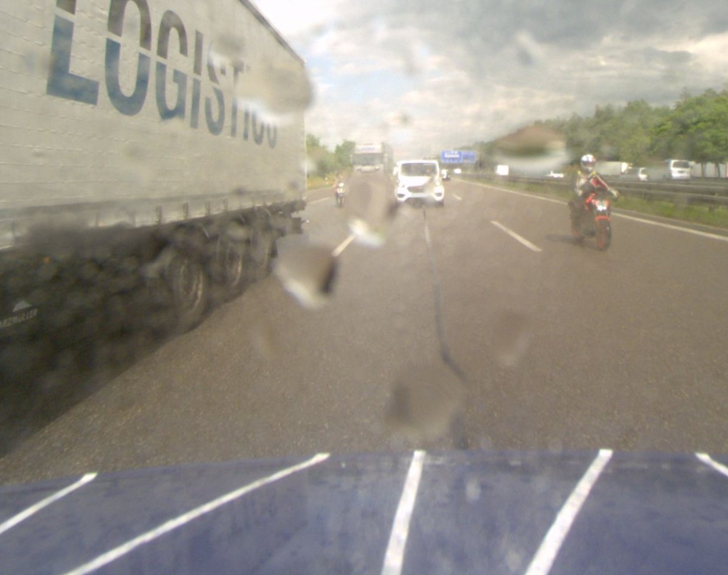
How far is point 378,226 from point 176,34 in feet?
38.0

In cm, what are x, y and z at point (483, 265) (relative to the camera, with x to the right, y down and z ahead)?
(203, -38, 932)

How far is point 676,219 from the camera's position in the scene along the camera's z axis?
1399 cm

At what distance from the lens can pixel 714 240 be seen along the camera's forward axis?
10842 mm

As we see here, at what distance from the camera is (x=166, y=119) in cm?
481

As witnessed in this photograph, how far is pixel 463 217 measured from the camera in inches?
699

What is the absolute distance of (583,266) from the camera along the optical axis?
29.0 feet

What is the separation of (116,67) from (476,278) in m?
5.69

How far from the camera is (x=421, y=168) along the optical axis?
83.3 ft

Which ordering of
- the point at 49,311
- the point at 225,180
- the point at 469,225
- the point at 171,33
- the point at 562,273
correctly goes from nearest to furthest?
the point at 171,33 < the point at 225,180 < the point at 49,311 < the point at 562,273 < the point at 469,225

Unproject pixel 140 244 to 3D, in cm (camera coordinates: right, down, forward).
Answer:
(-176, -37, 459)

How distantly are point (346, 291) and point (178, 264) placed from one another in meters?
2.85

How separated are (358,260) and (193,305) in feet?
15.7

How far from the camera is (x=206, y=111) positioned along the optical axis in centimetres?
575

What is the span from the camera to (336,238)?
14055 millimetres

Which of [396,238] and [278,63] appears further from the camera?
[396,238]

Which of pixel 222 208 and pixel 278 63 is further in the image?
pixel 278 63

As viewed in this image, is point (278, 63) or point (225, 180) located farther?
point (278, 63)

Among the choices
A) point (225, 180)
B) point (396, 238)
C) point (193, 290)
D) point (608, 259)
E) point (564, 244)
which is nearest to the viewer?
point (193, 290)

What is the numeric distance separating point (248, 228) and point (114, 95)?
12.5ft

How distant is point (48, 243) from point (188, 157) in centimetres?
206

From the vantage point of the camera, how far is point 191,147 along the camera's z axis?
17.7 feet

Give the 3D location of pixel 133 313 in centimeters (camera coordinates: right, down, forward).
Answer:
(-198, 18, 513)
